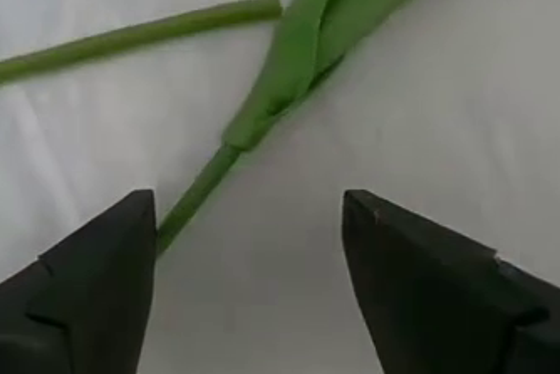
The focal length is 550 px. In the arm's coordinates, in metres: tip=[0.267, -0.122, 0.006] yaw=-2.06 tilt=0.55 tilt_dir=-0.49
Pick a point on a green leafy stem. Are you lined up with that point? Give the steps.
Green leafy stem: at (202, 192)
Where the gripper would land: (249, 225)
Error right in the image ≈ -0.011 m
Error up in the image ≈ 0.008 m
Image right, in the arm's axes = (cos(yaw), sin(yaw)) = (cos(-2.06), sin(-2.06)) = (-0.470, -0.883)
Image up, in the arm's axes = (-sin(yaw), cos(yaw)) = (0.883, -0.470)
Move = error right · image right + error up · image up = -0.011 · (-0.470, -0.883) + 0.008 · (0.883, -0.470) = (0.012, 0.006) m
New position = tip + move = (0.267, -0.122) + (0.012, 0.006) = (0.279, -0.116) m
Length of the move = √(0.012² + 0.006²) = 0.013 m
Lined up (within 0.02 m)? 0.013 < 0.02, so yes
